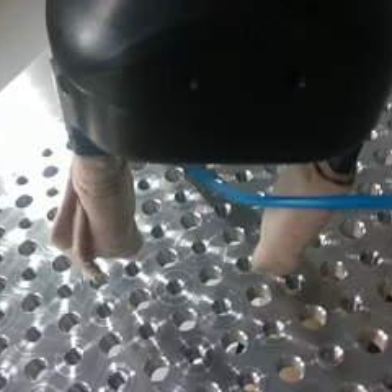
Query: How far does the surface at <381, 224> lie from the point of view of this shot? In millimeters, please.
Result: 191 mm
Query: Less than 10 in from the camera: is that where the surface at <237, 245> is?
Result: yes
